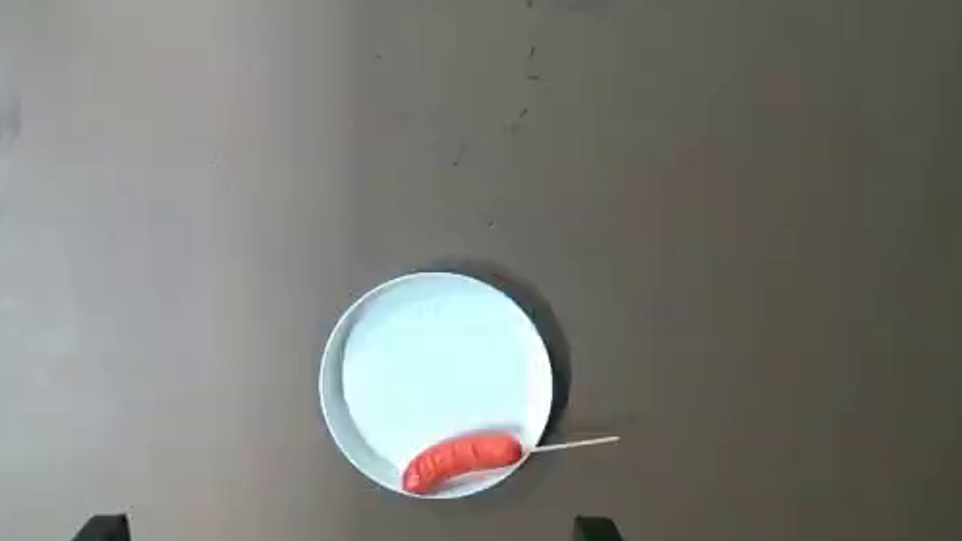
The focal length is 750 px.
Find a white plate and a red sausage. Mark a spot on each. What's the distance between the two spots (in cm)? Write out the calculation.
White plate: pixel (437, 356), depth ≈ 60.3 cm
Red sausage: pixel (458, 456), depth ≈ 58.9 cm
Difference in the image plane ≈ 7.9 cm
Depth difference = 60.3 − 58.9 = 1.4 cm
Total distance = √(difference in the image plane² + depth difference²) = √(7.9² + 1.4²) = 8.0 cm
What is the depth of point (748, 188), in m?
0.574
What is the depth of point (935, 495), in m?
0.586
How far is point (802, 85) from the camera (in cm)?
56.3
